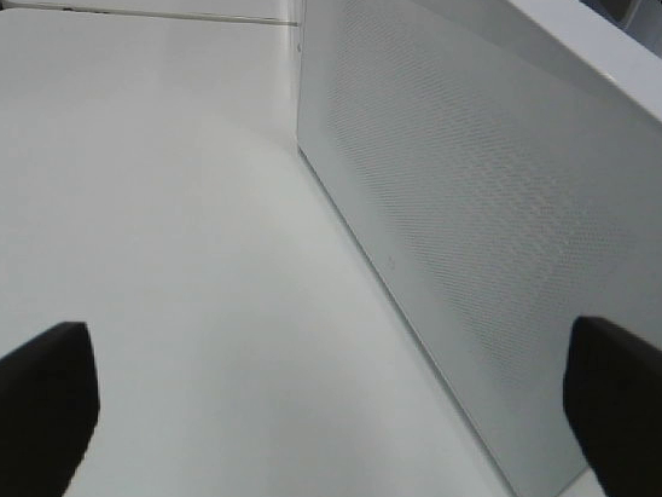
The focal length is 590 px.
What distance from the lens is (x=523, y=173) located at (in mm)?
259

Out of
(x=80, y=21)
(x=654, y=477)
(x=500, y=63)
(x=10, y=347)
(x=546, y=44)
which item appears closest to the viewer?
(x=654, y=477)

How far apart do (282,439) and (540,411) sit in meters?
0.152

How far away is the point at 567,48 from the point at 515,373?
171mm

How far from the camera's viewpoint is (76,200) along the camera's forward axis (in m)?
0.482

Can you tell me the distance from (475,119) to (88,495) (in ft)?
0.950

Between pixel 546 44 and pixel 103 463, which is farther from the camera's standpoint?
pixel 103 463

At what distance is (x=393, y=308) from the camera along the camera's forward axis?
1.429 feet

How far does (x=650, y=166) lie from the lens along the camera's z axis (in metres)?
0.198

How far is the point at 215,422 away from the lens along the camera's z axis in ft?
1.226

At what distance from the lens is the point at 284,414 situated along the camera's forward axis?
380 mm

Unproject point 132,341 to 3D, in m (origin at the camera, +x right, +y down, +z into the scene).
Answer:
(-0.132, 0.062, 0.405)

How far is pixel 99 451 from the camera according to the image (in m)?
0.359

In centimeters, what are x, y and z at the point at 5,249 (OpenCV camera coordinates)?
(-24.0, 0.0, 44.7)

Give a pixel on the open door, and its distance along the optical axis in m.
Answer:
(494, 212), 0.288 m

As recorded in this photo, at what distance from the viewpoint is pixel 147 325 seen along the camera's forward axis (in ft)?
1.356

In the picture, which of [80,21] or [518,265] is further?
[80,21]

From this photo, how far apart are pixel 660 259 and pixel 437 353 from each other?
20.5cm
